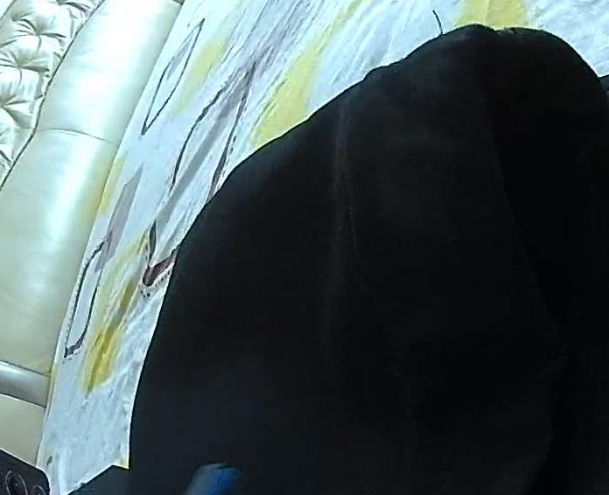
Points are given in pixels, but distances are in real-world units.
what is distance between point (67, 191) and point (470, 1)
Roughly is fine. 114 centimeters.
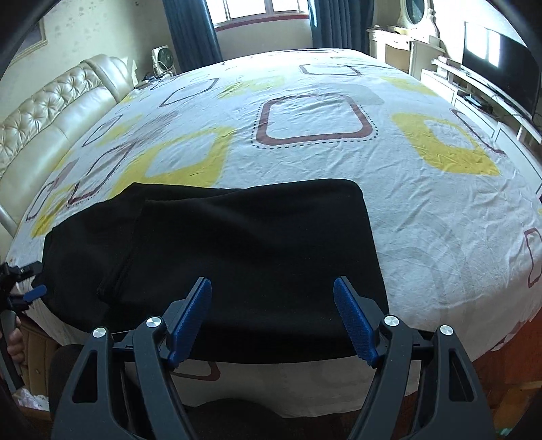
what is distance between point (255, 212) and point (295, 57)
Roughly is fine. 110 centimeters.
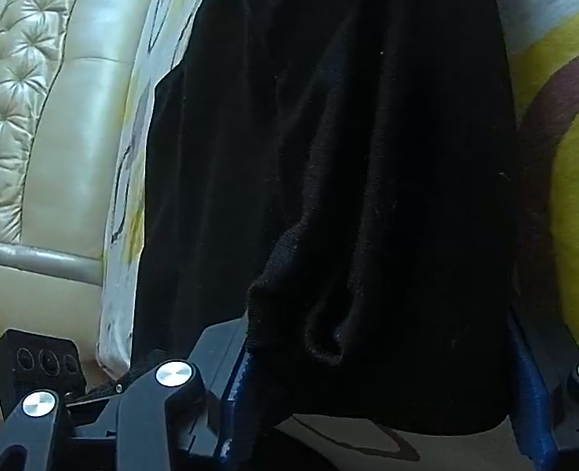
what is distance between point (0, 244) and point (369, 25)
Roughly is fine. 127 centimeters.
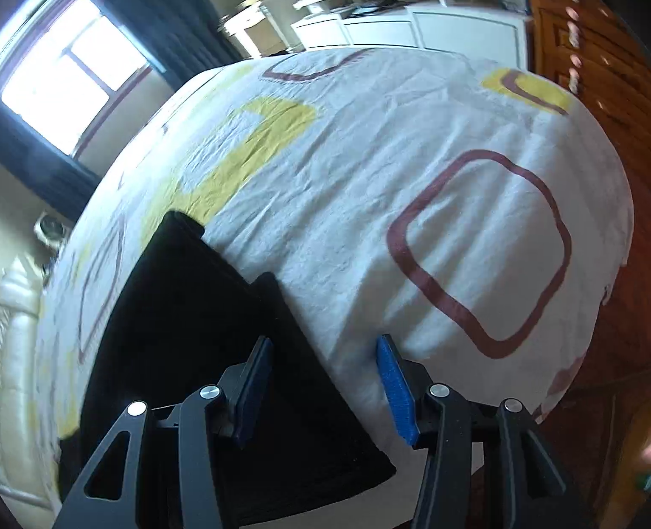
what is distance between point (248, 306) and point (277, 359)
Roughly is fine. 3 centimeters.
